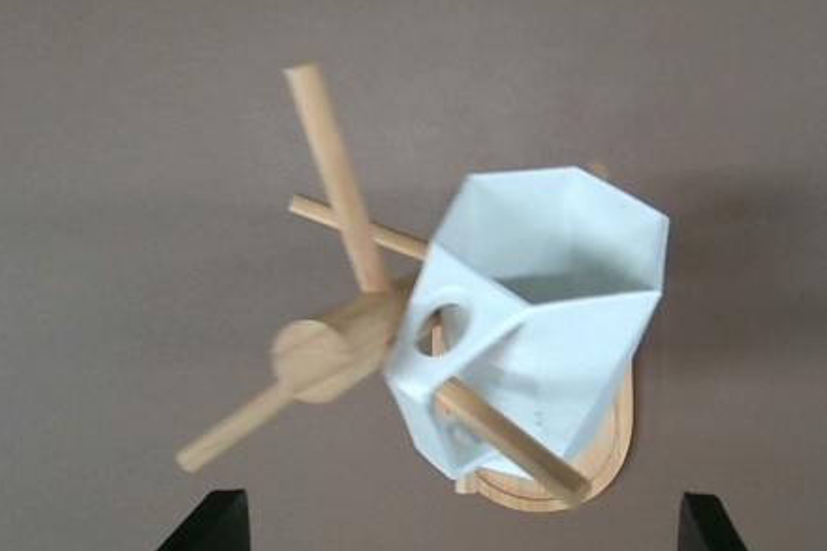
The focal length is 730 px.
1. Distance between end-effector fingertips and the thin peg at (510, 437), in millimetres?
51
